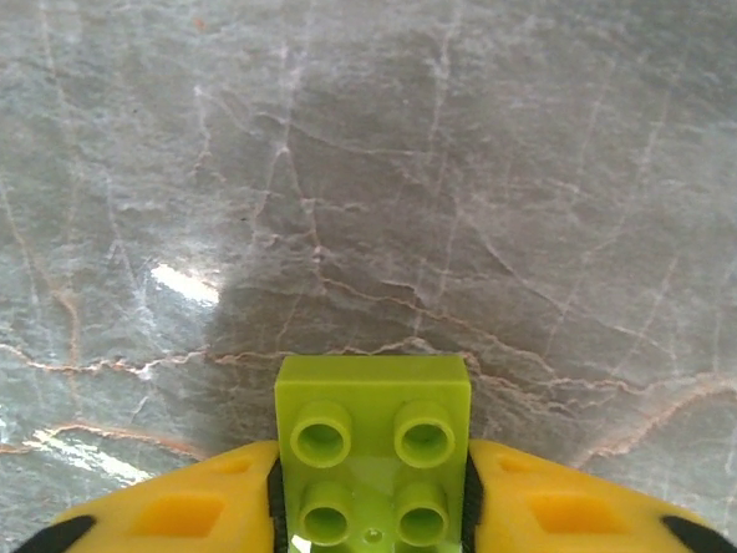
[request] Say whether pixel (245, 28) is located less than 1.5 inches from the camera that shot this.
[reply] no
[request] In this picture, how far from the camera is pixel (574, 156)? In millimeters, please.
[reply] Around 74 millimeters.
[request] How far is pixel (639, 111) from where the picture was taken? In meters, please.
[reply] Maybe 0.072 meters.
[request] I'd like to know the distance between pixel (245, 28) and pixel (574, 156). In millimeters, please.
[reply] It's about 52 millimeters.
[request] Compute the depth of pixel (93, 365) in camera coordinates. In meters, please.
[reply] Depth: 0.088 meters.
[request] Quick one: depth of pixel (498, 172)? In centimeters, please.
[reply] I'd say 7.5 centimeters.
